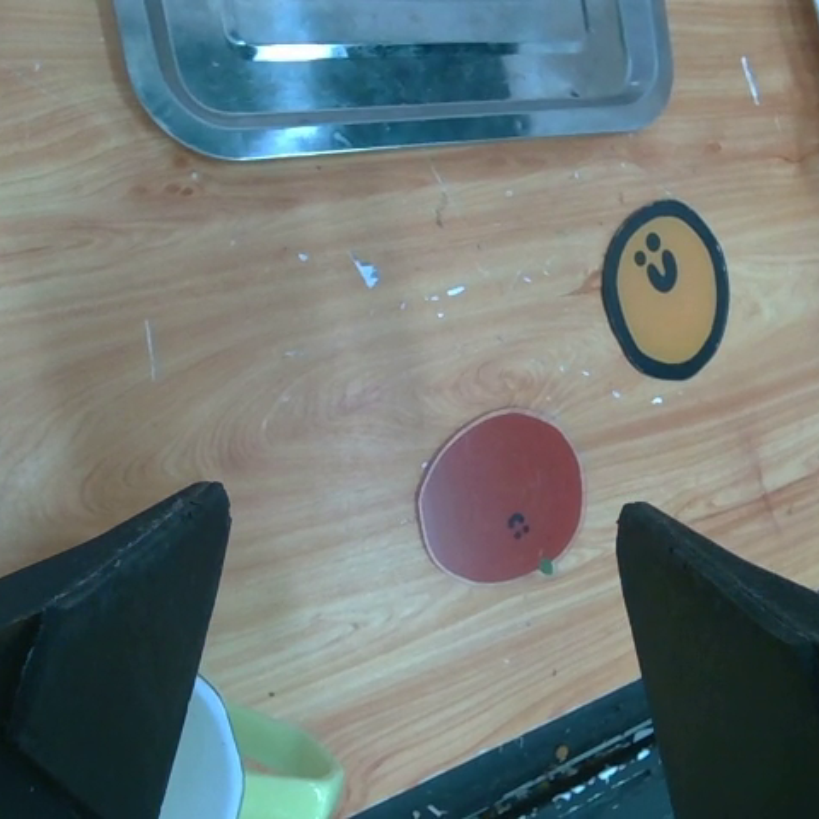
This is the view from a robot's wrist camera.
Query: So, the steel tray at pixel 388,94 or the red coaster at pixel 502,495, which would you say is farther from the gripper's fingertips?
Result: The steel tray.
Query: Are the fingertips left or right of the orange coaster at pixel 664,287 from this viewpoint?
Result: Left.
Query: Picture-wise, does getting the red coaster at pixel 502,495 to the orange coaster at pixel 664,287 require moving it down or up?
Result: Up.
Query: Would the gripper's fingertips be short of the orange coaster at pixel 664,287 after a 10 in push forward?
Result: No.
